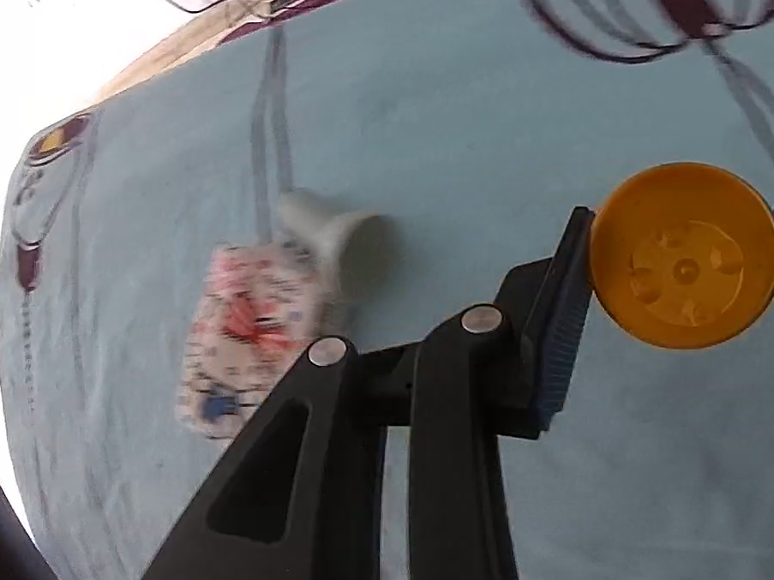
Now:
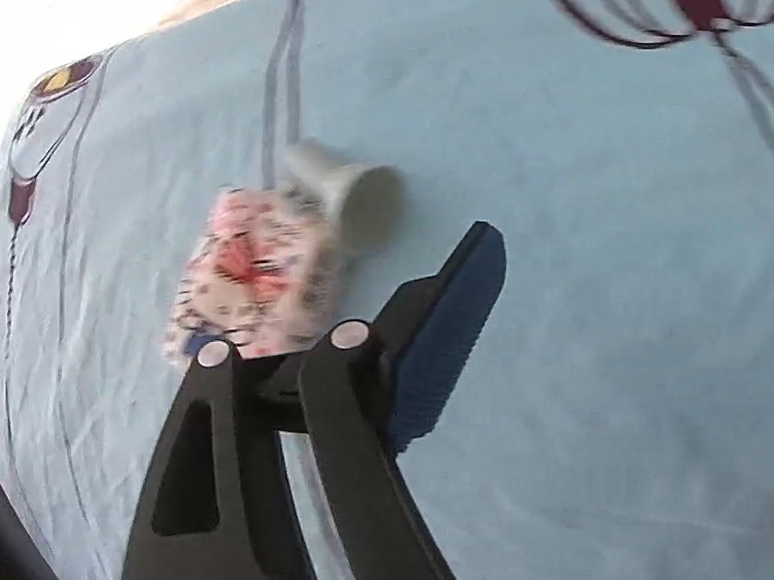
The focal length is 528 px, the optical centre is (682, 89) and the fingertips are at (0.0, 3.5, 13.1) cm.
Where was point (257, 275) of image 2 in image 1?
[261, 333]
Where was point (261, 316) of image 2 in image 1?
[269, 375]
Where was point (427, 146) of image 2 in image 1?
[419, 188]
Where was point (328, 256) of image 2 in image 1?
[328, 310]
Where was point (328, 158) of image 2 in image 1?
[321, 209]
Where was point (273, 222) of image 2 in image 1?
[272, 278]
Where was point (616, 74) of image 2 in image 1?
[608, 93]
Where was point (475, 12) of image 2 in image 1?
[457, 39]
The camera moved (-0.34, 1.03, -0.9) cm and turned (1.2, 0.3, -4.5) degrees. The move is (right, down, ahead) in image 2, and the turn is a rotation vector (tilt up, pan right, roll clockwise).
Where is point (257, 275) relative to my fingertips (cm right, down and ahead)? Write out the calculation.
Same point in image 1: (261, 333)
Lens distortion: too large to triangulate
Depth by eye ≈ 12.5 cm
Right of the camera ≈ -14.2 cm
Down from the camera ≈ 6.2 cm
From the fingertips = (right, down, depth) - fingertips = (-14.2, 6.2, 12.5) - (0.0, 3.5, 13.1) = (-14.2, 2.7, -0.6) cm
Between the fingers? no
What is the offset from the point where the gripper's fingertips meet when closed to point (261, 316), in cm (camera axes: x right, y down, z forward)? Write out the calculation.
Same point in image 1: (269, 375)
Lens distortion: too large to triangulate
Depth by eye ≈ 11.8 cm
Right of the camera ≈ -13.7 cm
Down from the camera ≈ 7.4 cm
From the fingertips = (right, down, depth) - fingertips = (-13.7, 7.4, 11.8) - (0.0, 3.5, 13.1) = (-13.7, 3.9, -1.3) cm
Between the fingers? no
